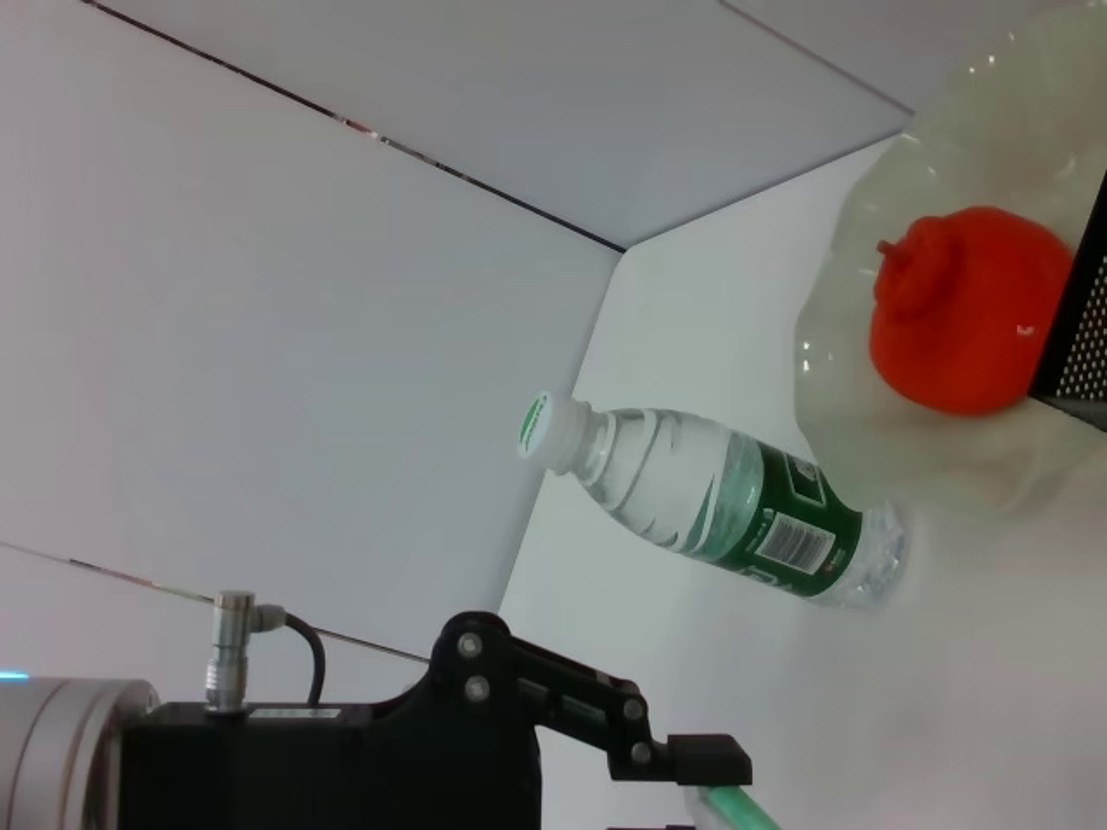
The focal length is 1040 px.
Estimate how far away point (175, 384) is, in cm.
83.0
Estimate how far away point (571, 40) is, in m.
0.625
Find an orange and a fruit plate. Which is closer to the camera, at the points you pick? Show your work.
Orange: pixel (969, 313), depth ~ 42.3 cm
Fruit plate: pixel (832, 344), depth ~ 49.5 cm
Depths: 42.3 < 49.5
Answer: orange
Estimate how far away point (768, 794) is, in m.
0.499
